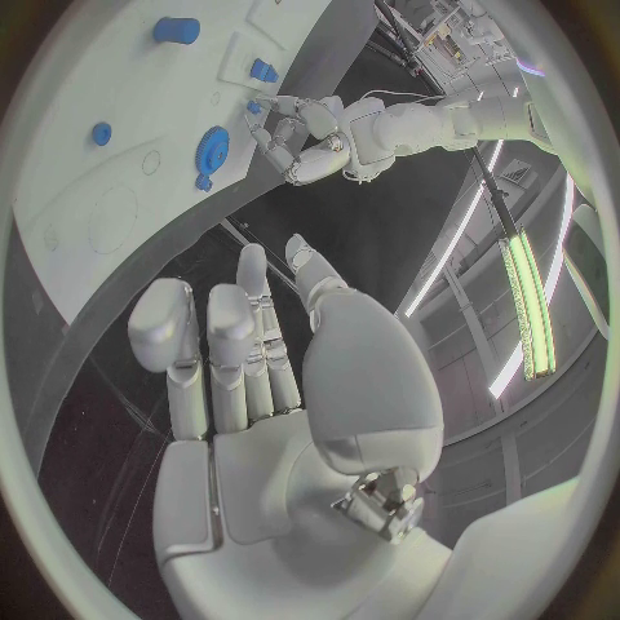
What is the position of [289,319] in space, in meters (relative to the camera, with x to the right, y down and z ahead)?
(-0.069, 0.042, 0.881)

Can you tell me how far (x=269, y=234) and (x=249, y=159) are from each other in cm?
64.1

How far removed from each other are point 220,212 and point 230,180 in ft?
0.241

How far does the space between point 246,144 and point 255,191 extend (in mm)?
222

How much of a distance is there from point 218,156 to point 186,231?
134 mm

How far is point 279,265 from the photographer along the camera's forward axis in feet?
3.266

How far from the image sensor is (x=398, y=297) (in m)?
1.154

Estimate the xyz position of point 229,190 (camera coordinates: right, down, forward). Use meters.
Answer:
(-0.166, -0.212, 0.335)

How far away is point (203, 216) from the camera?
299 millimetres

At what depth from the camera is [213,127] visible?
6.67 inches

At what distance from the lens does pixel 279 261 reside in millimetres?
1006

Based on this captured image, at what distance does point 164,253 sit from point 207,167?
137mm

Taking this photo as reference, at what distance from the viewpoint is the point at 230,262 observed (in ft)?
2.571

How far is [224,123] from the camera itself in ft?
0.597

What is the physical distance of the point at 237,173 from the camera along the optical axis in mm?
314

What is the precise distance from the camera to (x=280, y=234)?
0.957 meters

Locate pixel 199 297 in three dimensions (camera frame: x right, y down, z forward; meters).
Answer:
(-0.429, -0.038, 0.647)

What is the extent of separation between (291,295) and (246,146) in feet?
2.265
